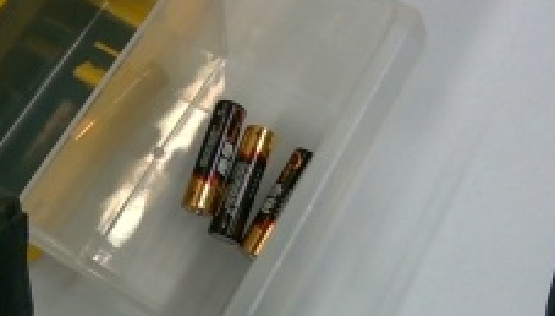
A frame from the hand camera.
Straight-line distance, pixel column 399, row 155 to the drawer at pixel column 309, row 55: 0.072 metres.
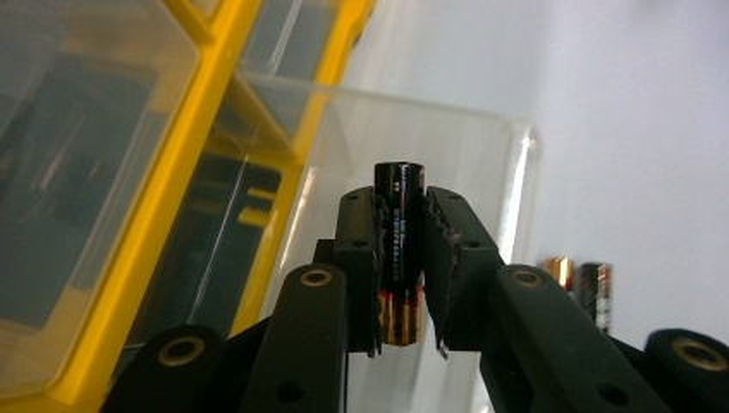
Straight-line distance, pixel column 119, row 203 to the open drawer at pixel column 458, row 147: 0.121 metres.
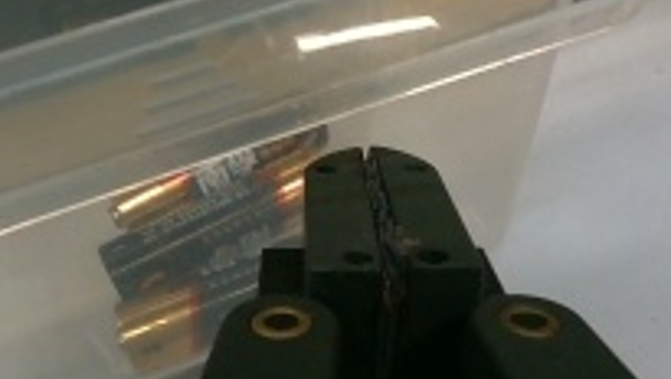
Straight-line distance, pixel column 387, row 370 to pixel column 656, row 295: 0.113 metres.
